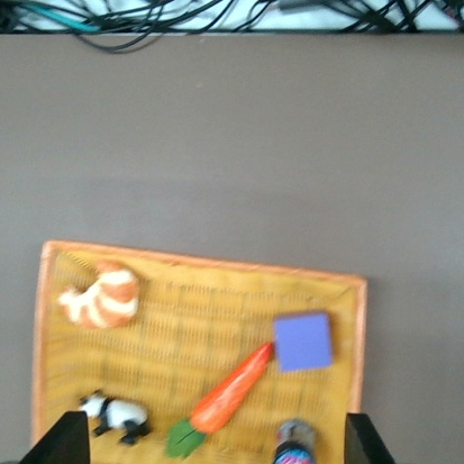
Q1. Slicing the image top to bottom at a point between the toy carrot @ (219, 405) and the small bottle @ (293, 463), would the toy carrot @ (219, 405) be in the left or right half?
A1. left

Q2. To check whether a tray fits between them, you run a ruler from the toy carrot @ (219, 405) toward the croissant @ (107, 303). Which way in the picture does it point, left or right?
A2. left

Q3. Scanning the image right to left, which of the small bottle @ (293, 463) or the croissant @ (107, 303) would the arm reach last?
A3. the croissant

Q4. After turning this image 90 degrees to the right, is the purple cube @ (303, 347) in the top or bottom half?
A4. bottom

